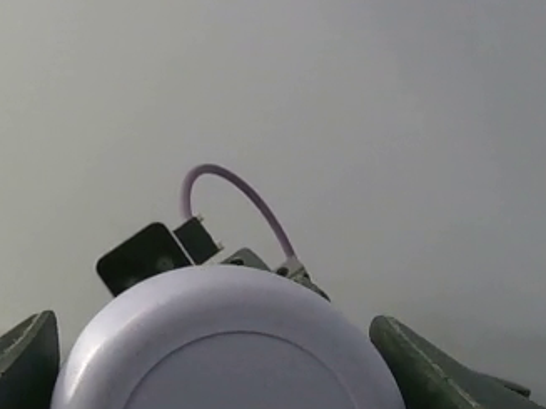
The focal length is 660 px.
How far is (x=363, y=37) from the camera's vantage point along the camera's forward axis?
57.6 cm

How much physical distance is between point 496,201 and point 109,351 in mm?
547

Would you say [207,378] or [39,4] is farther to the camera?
[39,4]

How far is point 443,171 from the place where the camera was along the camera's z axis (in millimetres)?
601

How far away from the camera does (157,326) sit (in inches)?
4.12

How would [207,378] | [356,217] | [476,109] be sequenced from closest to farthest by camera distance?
1. [207,378]
2. [476,109]
3. [356,217]

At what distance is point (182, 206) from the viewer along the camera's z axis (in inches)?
25.65

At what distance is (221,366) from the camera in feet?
0.345

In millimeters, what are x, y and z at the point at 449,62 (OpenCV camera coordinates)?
(147, -118, 570)

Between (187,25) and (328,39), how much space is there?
0.126 metres

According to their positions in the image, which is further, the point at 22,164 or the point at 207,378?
the point at 22,164

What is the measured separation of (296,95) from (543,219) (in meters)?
0.245

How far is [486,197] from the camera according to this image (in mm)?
601

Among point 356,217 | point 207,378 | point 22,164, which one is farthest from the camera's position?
point 22,164

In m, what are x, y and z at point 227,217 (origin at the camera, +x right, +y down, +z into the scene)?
(-0.045, 0.014, 0.650)

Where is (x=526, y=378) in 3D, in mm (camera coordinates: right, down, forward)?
(248, 171, 651)

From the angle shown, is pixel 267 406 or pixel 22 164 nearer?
pixel 267 406

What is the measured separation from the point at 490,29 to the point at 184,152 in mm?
288

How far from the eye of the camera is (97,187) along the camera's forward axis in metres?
0.664

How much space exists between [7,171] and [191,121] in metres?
0.212

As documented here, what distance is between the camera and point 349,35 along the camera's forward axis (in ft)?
1.894

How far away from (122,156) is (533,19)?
38.2cm

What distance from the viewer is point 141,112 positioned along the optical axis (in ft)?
2.069
